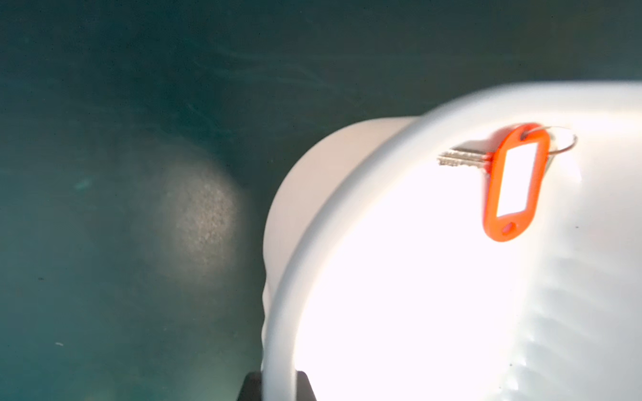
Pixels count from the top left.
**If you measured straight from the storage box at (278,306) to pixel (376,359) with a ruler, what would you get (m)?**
0.124 m

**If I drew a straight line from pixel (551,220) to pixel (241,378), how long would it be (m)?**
0.182 m

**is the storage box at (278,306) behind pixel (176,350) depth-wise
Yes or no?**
no

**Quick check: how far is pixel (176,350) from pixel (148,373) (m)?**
0.024 m

